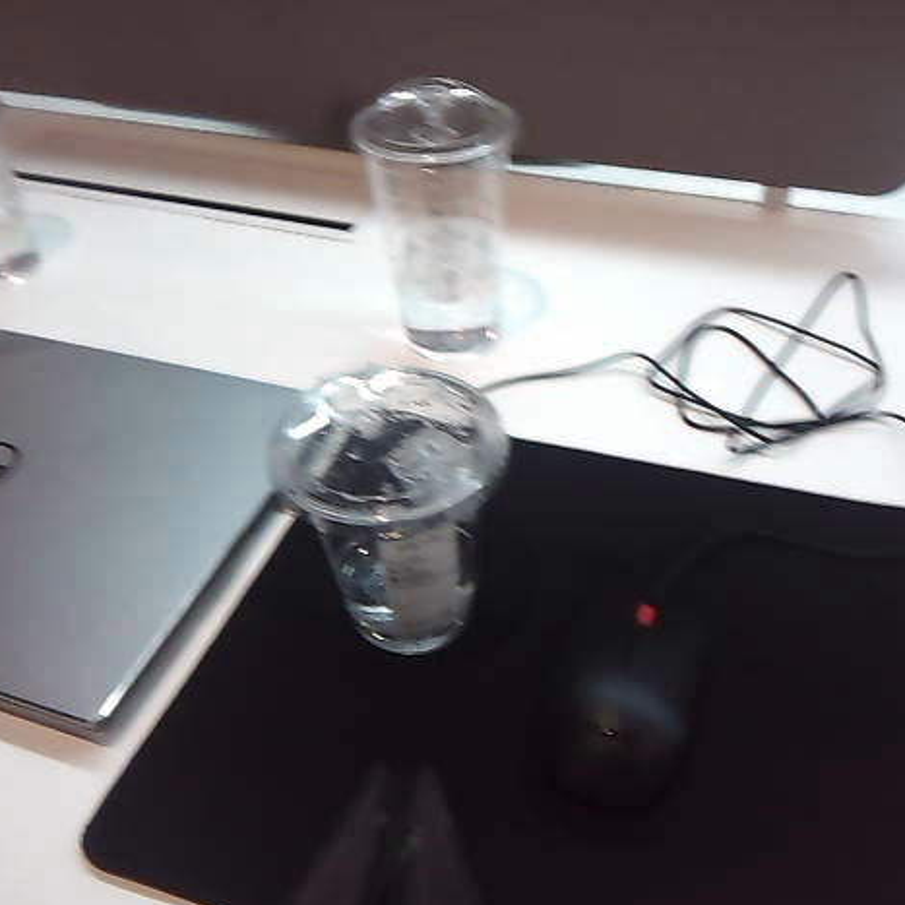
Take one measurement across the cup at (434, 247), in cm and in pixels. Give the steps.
Real span ≈ 16.3 cm
Edges: (434, 78), (434, 351)
Span in the image = 351 - 78 = 273 px
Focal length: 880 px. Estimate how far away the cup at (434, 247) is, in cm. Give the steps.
Distance = focal length · real span / span in the image = 880 · 16.3 / 273 = 52.5 cm
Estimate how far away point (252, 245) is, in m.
0.70
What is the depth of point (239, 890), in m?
0.33
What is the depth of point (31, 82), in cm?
90.0
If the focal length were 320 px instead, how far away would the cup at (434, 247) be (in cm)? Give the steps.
Distance = focal length · real span / span in the image = 320 · 16.3 / 273 = 19.1 cm
